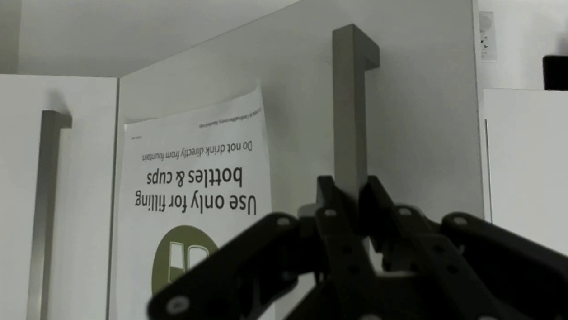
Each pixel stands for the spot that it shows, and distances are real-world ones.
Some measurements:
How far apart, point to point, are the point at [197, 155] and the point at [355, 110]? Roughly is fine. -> 168 millimeters.
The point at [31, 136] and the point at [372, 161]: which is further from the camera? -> The point at [31, 136].
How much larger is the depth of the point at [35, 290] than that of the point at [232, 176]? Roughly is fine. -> 73 millimeters.
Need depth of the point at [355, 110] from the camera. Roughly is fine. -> 162 millimeters.
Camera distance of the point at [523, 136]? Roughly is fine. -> 417 millimeters.
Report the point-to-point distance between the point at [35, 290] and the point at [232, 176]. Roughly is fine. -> 250 millimeters.
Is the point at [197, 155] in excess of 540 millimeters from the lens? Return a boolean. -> False
